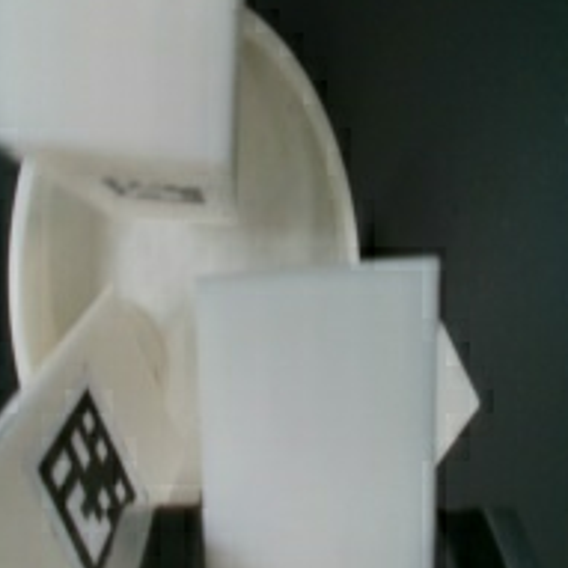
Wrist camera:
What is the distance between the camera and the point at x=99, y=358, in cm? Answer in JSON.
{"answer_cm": 12.4}
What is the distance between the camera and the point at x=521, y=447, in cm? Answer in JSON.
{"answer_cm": 18.6}
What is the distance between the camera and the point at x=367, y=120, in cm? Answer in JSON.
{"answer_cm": 16.4}
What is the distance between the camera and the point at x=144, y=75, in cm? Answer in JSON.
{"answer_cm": 7.0}
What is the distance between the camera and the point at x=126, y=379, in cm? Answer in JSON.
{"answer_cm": 13.1}
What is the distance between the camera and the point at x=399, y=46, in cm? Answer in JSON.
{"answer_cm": 16.2}
